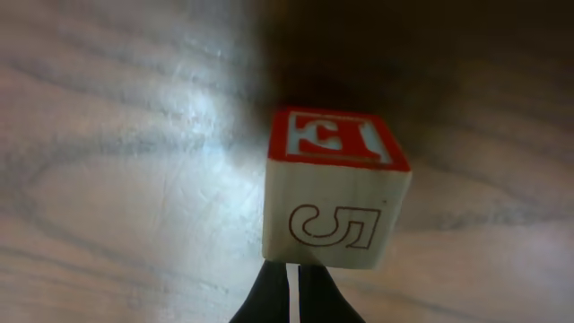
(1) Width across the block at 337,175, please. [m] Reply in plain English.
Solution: My estimate is 0.030 meters.
